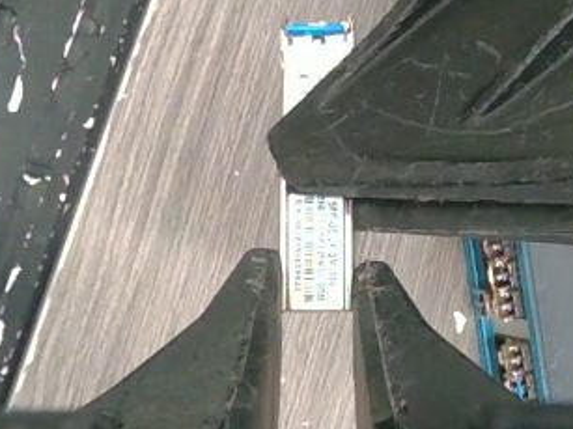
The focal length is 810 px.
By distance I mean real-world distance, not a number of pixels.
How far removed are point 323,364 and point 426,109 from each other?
254 mm

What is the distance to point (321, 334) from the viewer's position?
36.8cm

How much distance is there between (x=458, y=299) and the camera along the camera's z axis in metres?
0.398

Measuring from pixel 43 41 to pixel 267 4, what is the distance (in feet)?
0.321

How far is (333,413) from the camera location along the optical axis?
14.61 inches

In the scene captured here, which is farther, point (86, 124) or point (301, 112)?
point (86, 124)

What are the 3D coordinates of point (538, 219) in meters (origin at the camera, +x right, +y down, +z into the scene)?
(0.041, 0.001, 0.130)

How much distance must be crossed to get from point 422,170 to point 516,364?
10.85 inches

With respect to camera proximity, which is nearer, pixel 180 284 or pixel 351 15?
pixel 180 284

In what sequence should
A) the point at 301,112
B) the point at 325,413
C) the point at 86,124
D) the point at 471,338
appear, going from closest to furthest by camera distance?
the point at 301,112
the point at 86,124
the point at 325,413
the point at 471,338

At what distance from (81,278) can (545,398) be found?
0.700 ft

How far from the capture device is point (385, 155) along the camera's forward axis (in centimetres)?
13.1

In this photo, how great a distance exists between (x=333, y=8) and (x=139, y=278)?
150 millimetres

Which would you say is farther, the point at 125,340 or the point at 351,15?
the point at 351,15

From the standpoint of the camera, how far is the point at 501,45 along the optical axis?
0.408 feet

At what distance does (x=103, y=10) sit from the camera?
327mm

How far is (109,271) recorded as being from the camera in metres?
0.330

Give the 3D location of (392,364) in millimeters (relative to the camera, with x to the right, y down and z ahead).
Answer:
(12, 17, 91)

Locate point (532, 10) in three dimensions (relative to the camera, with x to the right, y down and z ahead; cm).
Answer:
(3.9, -3.2, 12.3)

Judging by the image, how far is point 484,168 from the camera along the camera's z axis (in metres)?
0.122

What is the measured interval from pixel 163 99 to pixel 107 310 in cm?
8.9

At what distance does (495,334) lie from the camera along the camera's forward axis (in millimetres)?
392

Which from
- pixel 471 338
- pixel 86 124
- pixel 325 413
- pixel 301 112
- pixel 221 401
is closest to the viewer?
pixel 221 401
